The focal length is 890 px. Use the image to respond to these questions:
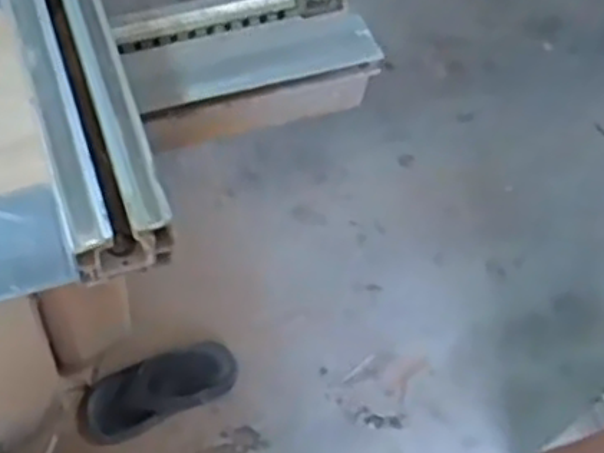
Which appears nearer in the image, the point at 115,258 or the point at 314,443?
the point at 115,258

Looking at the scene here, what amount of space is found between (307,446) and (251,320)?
0.257m

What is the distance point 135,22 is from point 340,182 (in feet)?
3.355

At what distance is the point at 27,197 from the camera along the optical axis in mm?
717

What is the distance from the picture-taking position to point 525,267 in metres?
1.895

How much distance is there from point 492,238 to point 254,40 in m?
1.108

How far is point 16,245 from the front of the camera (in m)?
0.702

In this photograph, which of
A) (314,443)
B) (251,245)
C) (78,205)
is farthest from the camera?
(251,245)

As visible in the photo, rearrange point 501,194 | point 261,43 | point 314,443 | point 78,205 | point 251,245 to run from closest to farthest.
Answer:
point 78,205 → point 261,43 → point 314,443 → point 251,245 → point 501,194

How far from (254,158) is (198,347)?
0.467 m

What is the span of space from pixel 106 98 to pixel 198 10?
275mm

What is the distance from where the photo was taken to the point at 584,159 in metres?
2.035

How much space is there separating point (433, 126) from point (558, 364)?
56.5 centimetres

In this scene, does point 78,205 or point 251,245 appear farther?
point 251,245

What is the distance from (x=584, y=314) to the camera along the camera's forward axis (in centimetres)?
186.0

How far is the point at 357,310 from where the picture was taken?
1753 millimetres

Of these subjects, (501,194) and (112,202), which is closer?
(112,202)

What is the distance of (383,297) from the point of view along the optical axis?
5.820 feet

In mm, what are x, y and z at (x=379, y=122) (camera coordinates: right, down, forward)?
(161, -224, 2007)

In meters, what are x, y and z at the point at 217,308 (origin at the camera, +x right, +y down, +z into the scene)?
(-0.159, 0.155, 1.663)

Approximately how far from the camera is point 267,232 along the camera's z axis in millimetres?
1795

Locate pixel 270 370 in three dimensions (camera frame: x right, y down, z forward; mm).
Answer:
(-60, 266, 1645)

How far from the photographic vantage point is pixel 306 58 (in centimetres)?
91.5
